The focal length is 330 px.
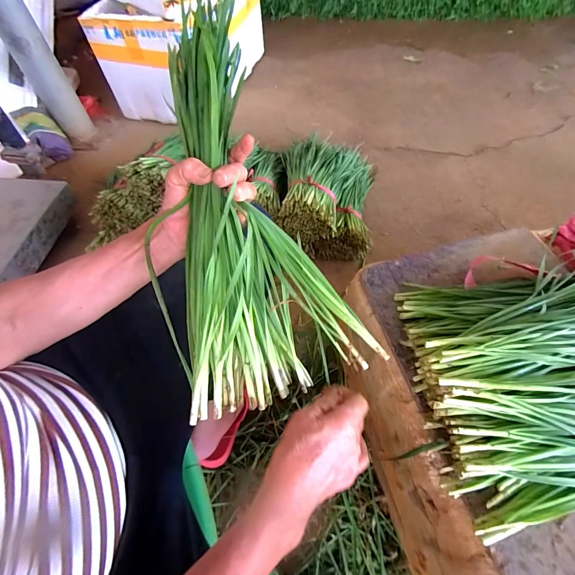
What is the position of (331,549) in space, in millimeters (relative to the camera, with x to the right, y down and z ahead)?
(74, 431, 550)

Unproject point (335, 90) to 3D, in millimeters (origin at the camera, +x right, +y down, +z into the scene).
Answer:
(199, -805, 1332)

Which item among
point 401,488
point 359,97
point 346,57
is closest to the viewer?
point 401,488

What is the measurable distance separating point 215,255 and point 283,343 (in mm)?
116

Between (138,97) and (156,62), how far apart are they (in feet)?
0.595

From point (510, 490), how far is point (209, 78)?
0.516 meters

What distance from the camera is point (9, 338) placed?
0.338 metres

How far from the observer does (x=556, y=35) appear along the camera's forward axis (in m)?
1.491

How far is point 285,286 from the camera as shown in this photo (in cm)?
33.4

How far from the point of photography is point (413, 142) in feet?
3.766

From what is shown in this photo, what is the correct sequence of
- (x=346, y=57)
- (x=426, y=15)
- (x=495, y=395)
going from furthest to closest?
(x=426, y=15)
(x=346, y=57)
(x=495, y=395)

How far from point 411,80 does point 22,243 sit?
147.0 centimetres

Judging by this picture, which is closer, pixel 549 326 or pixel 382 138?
pixel 549 326

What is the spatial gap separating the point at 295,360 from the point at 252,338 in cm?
5.5

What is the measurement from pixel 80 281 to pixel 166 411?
17.2cm

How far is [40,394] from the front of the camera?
12.13 inches

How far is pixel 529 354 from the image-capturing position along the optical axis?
1.066 ft

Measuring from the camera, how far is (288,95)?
1.340 m

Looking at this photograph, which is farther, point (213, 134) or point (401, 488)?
point (401, 488)

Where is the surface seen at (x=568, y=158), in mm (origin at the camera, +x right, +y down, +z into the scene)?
(919, -424, 1045)

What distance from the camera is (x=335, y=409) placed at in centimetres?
31.9

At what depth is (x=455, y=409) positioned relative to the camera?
1.056ft
